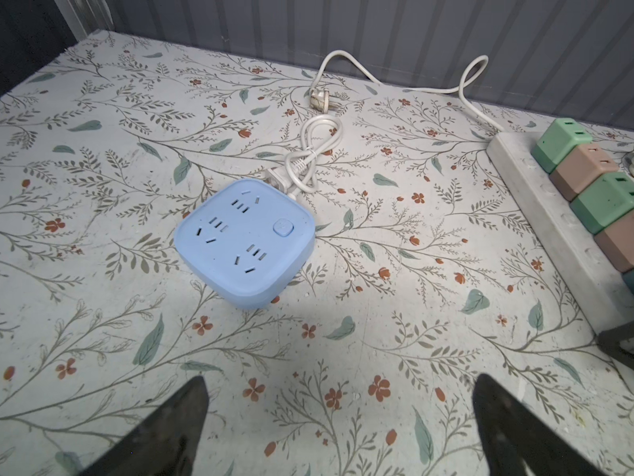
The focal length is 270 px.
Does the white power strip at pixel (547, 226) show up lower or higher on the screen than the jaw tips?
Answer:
higher
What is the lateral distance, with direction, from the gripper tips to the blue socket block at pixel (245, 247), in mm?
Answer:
75mm left
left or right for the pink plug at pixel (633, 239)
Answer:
right
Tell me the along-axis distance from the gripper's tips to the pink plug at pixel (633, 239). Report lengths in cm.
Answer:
15.6cm
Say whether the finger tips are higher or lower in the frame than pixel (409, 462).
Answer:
higher
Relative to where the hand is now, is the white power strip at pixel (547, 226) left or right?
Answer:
right
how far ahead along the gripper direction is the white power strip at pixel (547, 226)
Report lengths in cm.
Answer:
20.6cm
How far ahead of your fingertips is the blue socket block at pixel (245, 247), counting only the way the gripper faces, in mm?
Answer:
132mm
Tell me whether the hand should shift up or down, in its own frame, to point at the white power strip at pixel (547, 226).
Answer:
down
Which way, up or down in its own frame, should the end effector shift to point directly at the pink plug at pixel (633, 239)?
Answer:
down
